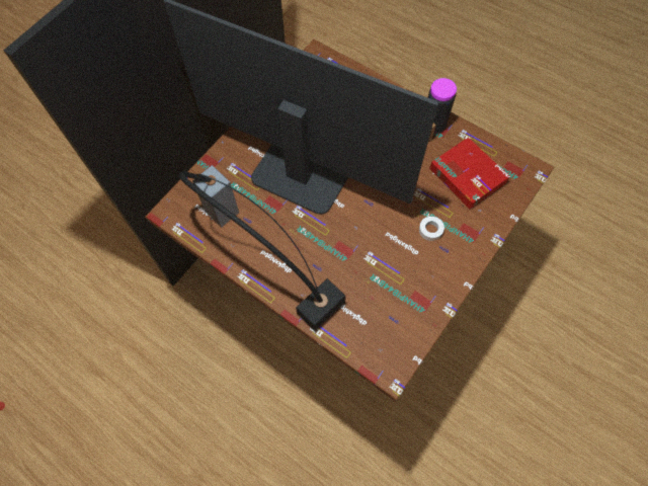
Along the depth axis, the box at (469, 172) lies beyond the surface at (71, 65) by 0.30 meters.
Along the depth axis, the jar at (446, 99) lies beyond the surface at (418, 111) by 0.34 meters.
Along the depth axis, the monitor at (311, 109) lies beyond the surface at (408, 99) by 0.17 meters.
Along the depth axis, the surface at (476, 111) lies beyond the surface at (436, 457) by 0.54 meters.
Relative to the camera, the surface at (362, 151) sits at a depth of 1.22 meters.
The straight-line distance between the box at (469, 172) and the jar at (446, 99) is 0.18 meters.
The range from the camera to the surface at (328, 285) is 1.27 meters.
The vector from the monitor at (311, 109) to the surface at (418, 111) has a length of 0.25 meters.
